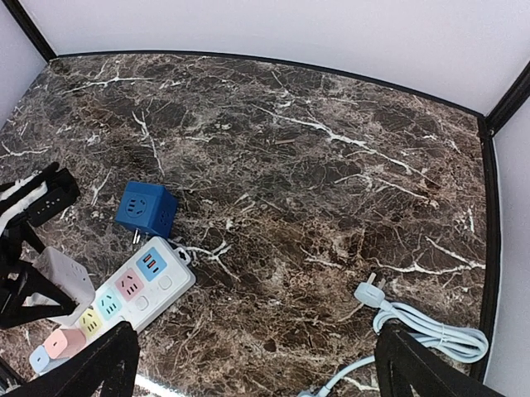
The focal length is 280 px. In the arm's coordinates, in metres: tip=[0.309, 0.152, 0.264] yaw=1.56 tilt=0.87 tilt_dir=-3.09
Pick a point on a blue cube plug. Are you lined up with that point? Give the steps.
Blue cube plug: pixel (147, 207)
Where the gripper would land if lowered vertically: (273, 325)
Offset right in the picture ≈ -0.153 m
Offset up in the picture ≈ 0.138 m
Picture right, in the arm's axes = (cos(yaw), sin(yaw)) = (cos(1.56), sin(1.56)) = (0.011, 1.000)
Picture up, in the arm's axes = (-sin(yaw), cos(yaw)) = (-1.000, 0.011)
Move = offset right · picture right + offset up · picture up = -0.153 · (0.011, 1.000) + 0.138 · (-1.000, 0.011) = (-0.140, -0.151) m
Target = tip + move = (0.309, 0.152) + (-0.140, -0.151) = (0.169, 0.001) m
Distance to move = √((-0.140)² + (-0.151)²) = 0.206 m
Lined up (within 0.02 m)? 0.206 ≥ 0.02, so no
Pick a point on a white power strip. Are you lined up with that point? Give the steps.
White power strip: pixel (151, 280)
Where the gripper would land if lowered vertically: (273, 325)
Offset right in the picture ≈ -0.150 m
Offset up in the picture ≈ 0.050 m
Picture right, in the arm's axes = (cos(yaw), sin(yaw)) = (cos(1.56), sin(1.56)) = (0.011, 1.000)
Picture up, in the arm's axes = (-sin(yaw), cos(yaw)) = (-1.000, 0.011)
Move = offset right · picture right + offset up · picture up = -0.150 · (0.011, 1.000) + 0.050 · (-1.000, 0.011) = (-0.052, -0.149) m
Target = tip + move = (0.309, 0.152) + (-0.052, -0.149) = (0.257, 0.003) m
Distance to move = √((-0.052)² + (-0.149)²) = 0.158 m
Lined up (within 0.02 m)? 0.158 ≥ 0.02, so no
